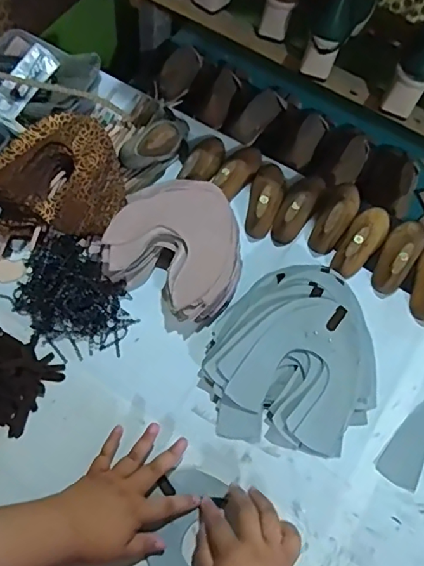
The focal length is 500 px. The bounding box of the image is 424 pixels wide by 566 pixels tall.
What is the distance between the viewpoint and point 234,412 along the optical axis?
642 millimetres

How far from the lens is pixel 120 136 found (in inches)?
31.87

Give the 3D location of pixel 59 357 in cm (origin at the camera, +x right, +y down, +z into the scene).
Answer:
(-20.2, 9.9, 65.3)

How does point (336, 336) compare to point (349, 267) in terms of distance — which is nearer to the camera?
point (336, 336)

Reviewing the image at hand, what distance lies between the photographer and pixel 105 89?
0.890m

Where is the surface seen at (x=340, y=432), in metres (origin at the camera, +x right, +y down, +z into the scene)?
(0.161, 0.190, 0.650)

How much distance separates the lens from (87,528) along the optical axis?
48.5 centimetres

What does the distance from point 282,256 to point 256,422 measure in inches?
10.20

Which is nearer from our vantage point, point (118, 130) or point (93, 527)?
point (93, 527)

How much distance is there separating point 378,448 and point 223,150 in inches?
20.06

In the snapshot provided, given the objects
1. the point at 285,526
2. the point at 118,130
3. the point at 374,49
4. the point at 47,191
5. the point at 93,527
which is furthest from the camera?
the point at 374,49

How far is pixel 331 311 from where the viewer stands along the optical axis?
0.663m

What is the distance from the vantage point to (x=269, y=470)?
62.4 cm

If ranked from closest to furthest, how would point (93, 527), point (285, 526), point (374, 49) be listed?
point (93, 527) → point (285, 526) → point (374, 49)

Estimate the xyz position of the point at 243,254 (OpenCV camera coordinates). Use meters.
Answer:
(0.046, -0.043, 0.762)

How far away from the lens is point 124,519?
52.6 centimetres

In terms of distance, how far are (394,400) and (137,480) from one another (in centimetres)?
35.3

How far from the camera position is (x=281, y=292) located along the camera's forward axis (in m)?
0.670

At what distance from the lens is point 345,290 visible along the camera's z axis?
26.92 inches

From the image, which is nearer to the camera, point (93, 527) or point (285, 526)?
point (93, 527)

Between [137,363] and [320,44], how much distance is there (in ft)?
1.711

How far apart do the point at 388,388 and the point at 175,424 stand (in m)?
0.290

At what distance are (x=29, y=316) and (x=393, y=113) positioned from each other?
0.606 m
